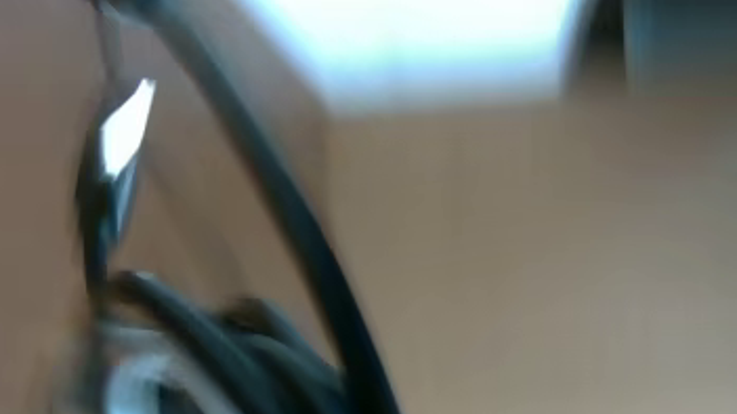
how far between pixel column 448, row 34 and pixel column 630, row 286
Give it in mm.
454 mm
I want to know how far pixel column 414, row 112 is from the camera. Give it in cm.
105.7 cm
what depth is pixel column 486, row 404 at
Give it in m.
1.010 m
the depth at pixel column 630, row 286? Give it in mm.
988 mm
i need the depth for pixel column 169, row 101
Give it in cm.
55.0 cm
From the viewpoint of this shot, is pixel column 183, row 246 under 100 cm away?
yes
